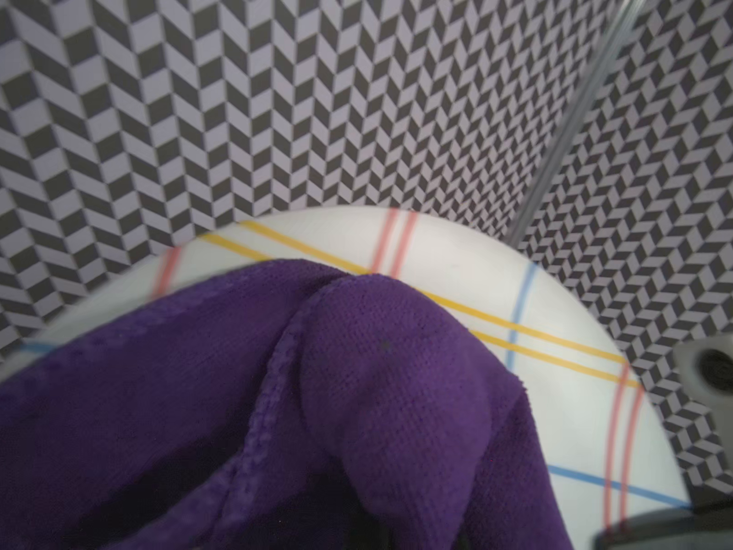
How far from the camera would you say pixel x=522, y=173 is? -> approximately 678mm
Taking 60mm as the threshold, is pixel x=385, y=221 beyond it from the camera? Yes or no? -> yes
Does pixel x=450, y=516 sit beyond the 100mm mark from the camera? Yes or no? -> no
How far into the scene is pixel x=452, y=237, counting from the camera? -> approximately 118mm
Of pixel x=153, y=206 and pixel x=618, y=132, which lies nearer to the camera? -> pixel x=153, y=206
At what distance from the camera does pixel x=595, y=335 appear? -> approximately 128mm
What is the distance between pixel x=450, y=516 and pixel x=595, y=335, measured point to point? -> approximately 103mm
